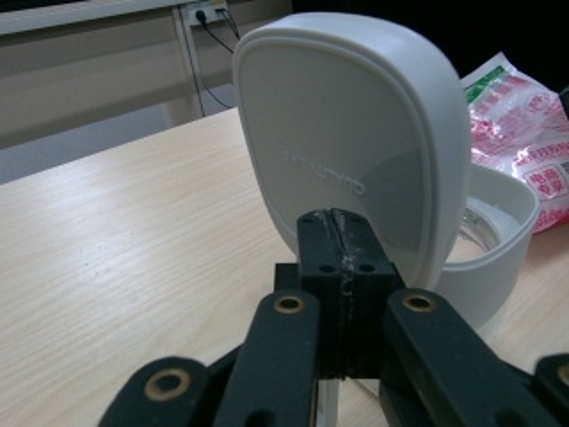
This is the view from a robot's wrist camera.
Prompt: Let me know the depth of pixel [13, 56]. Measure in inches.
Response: ~48.9 inches

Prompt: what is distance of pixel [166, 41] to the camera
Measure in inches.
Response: ~58.5 inches

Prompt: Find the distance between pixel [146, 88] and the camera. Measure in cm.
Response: ~152.6 centimeters

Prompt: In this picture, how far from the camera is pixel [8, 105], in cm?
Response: ~128.9 centimeters

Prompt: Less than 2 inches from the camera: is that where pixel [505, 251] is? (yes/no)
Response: no

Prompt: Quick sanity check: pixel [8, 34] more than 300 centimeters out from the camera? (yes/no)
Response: no

